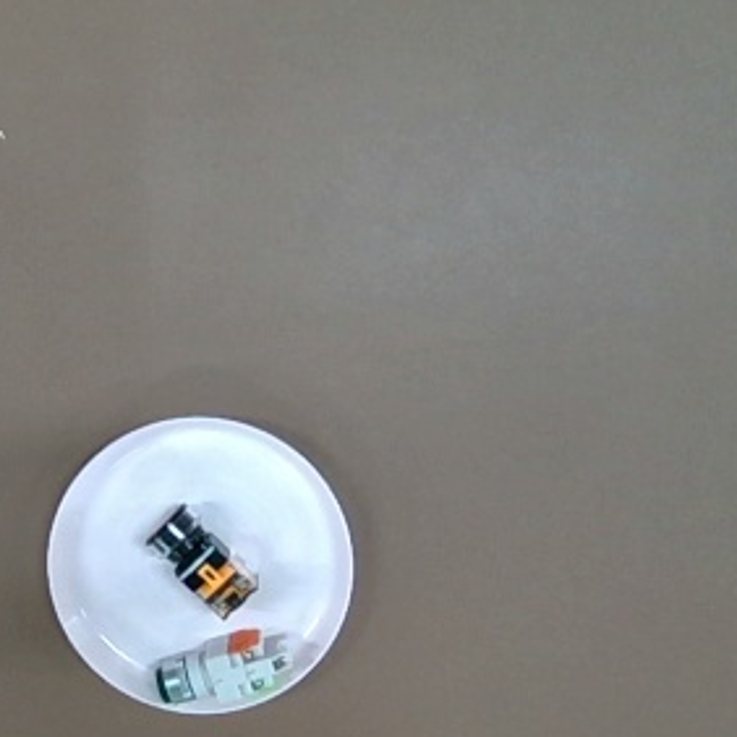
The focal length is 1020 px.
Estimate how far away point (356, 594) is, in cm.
62.9
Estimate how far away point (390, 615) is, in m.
0.630
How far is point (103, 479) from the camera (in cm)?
61.5
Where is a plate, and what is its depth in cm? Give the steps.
Position in the image: (98, 524)
Edge pixels: (48, 567), (354, 567)
Size in pixels = 354 - 48 = 306 px
Real size ≈ 18.6 cm
Depth = focal length * real size / size in pixels = 1020 * 18.6 / 306 = 62.0 cm
